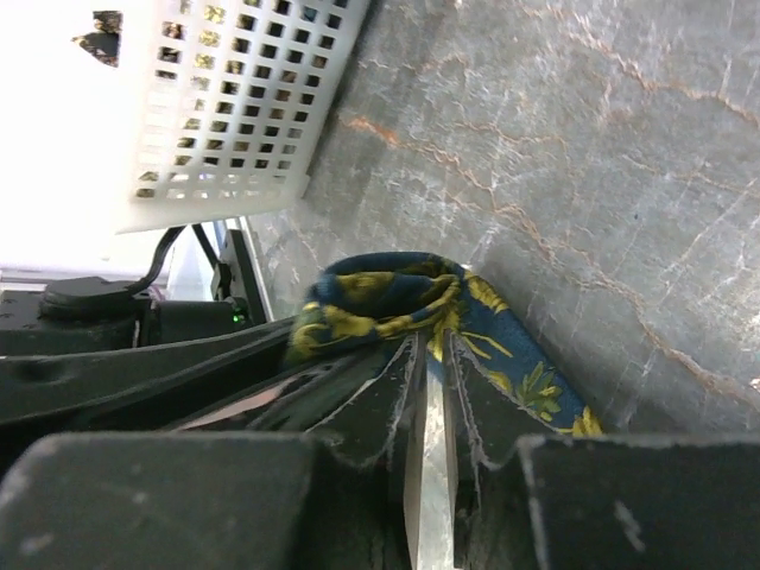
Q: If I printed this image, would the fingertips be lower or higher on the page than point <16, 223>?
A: In the image, the fingertips appear lower than point <16, 223>.
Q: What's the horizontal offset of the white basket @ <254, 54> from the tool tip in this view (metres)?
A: 0.082 metres left, approximately.
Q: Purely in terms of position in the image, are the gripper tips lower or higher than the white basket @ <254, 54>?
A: In the image, the gripper tips appear lower than the white basket @ <254, 54>.
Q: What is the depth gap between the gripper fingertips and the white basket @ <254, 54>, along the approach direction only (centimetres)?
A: 14.7 centimetres or so.
